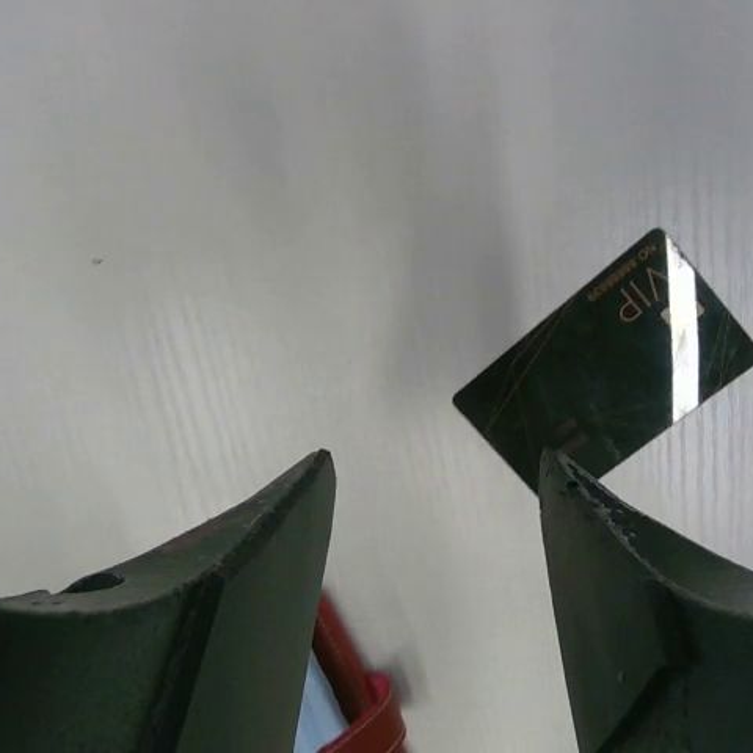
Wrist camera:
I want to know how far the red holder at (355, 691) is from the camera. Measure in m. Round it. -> 0.24 metres
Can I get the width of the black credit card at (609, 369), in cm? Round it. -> 5 centimetres
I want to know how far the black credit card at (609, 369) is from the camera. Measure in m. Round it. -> 0.20 metres
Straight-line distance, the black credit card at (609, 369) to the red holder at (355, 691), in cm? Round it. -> 16 centimetres
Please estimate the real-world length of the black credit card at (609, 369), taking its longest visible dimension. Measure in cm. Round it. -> 9 centimetres
